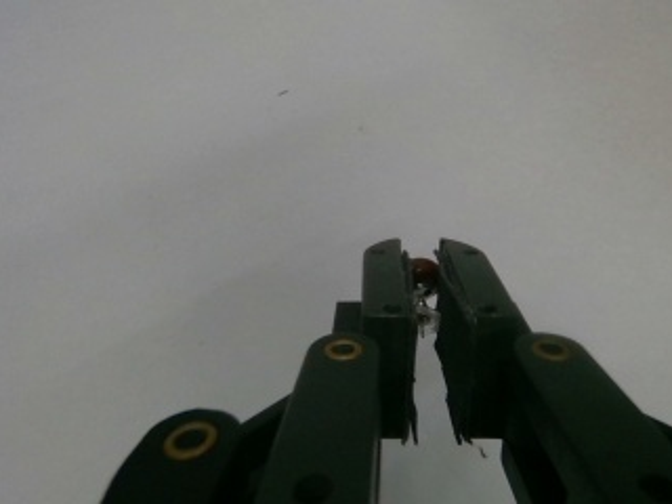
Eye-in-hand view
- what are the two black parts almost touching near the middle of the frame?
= They're the gripper's own fingertips.
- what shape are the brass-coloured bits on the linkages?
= They're round rings.
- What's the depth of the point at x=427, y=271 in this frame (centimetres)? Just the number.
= 9.8
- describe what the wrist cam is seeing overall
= A dark two-finger gripper comes in from the bottom of the frame, with its jaws nearly closed on a tiny reddish-brown item and some clear, shiny bits. Behind it is a plain pale grey-white surface with a small dark speck or fiber near the upper middle. The rest of the surface looks empty.
